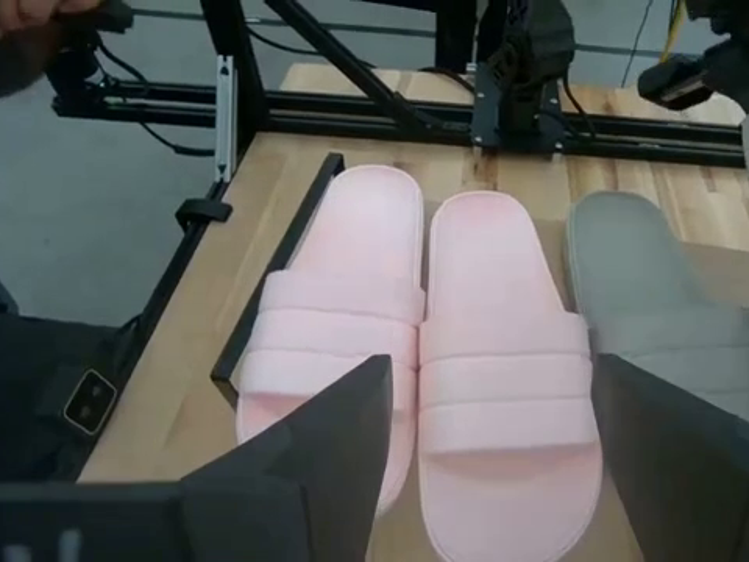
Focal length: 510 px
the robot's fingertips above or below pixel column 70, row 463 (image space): above
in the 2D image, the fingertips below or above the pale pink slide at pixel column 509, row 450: above
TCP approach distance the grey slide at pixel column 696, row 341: 155 millimetres
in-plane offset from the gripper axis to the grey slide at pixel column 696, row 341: right: 125 millimetres, down: 72 millimetres
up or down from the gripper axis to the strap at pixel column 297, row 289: down
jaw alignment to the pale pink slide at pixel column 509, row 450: right: 17 millimetres, down: 104 millimetres
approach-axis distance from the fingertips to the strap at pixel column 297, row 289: 156 millimetres
